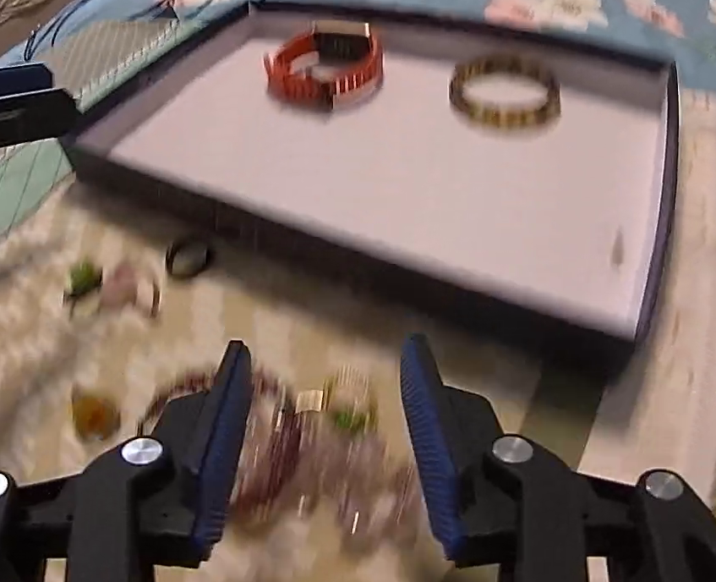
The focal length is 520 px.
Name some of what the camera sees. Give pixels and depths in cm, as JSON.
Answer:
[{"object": "tray", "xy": [406, 225], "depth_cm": 21.7}]

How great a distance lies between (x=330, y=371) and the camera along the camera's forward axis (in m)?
0.180

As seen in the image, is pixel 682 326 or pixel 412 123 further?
pixel 412 123

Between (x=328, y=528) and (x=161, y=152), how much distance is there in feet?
0.738

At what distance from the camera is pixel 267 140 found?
0.267 metres

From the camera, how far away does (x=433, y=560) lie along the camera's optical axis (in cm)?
13.6

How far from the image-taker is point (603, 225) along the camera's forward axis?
203 millimetres

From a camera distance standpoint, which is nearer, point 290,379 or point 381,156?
point 290,379

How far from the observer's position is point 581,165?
0.227m

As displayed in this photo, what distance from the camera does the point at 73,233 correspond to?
243mm

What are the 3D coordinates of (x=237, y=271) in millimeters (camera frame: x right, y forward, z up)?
(-50, 213, 8)

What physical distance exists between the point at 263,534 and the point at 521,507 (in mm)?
102

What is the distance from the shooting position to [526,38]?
0.264 meters

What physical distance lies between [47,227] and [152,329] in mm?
111

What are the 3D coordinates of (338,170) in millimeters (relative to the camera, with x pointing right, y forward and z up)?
(-9, 244, 57)

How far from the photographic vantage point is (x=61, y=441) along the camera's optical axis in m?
0.169

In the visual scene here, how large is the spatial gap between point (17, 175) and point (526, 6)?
499 millimetres

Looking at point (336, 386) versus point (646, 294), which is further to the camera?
point (336, 386)
